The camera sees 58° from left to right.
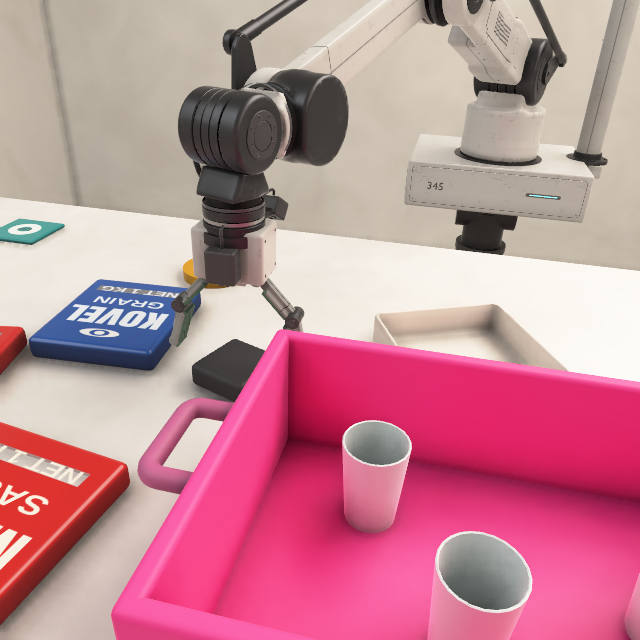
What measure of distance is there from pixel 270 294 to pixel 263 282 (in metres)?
0.025

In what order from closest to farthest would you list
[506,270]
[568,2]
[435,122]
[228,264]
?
1. [228,264]
2. [506,270]
3. [568,2]
4. [435,122]

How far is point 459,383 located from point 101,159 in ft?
10.551

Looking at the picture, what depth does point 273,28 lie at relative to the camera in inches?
108.21

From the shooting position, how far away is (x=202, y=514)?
0.366 meters

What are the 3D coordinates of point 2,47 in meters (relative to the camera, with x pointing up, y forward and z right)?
(1.272, 2.717, -1.483)

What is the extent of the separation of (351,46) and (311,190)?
239.5cm

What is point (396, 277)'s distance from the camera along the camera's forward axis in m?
0.965

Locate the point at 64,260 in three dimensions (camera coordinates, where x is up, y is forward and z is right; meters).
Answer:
(0.100, 0.977, -0.429)

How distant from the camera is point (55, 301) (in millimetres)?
849

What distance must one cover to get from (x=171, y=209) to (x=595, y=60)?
2.246m

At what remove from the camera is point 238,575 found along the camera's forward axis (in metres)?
0.448

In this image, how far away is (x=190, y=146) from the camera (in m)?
0.545

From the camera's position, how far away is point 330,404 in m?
0.556

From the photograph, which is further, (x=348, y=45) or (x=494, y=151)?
(x=494, y=151)

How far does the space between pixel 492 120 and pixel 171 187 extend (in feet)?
7.813

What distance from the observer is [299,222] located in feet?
10.434

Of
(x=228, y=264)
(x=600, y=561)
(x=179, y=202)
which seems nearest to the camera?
(x=600, y=561)

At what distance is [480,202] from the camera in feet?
4.133

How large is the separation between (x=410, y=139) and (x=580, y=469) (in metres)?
2.540

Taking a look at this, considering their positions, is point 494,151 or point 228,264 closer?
point 228,264

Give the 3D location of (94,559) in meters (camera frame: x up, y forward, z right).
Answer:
(-0.193, 0.468, -0.181)

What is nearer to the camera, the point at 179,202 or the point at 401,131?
the point at 401,131
